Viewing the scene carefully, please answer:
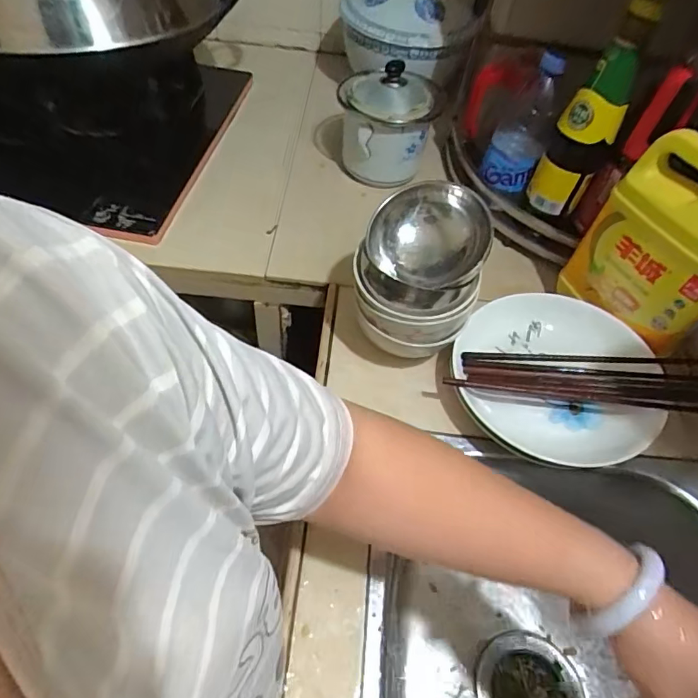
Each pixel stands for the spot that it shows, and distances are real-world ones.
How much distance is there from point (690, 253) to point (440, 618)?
0.45 meters

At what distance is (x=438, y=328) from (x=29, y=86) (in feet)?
2.20

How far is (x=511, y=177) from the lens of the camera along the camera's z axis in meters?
0.66

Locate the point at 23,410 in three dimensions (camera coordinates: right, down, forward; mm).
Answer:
(-94, 18, 143)

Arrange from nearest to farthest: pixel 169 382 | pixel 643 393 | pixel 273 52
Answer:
pixel 169 382
pixel 643 393
pixel 273 52

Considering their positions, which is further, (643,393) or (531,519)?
(643,393)

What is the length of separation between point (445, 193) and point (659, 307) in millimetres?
246

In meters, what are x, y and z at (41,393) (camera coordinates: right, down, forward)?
(-0.091, 0.013, 0.147)

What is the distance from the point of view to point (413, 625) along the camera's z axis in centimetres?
53.9

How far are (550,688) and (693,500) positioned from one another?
24.6 cm

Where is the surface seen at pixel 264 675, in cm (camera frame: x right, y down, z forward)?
(-4.8, 18.5, 28.1)

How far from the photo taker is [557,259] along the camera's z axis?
660mm

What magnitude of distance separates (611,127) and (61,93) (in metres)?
0.70

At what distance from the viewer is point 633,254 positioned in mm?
497

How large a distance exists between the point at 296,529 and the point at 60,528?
0.30 meters

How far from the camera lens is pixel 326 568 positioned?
16.76 inches

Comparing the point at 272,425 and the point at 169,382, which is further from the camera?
the point at 272,425

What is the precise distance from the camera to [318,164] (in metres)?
0.74

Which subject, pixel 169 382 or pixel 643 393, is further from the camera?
pixel 643 393

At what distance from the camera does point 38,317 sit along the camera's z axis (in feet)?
0.49

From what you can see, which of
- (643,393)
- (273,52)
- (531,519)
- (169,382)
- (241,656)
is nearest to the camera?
(169,382)

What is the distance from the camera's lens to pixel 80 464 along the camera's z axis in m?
0.16

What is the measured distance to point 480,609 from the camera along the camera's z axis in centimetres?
55.5
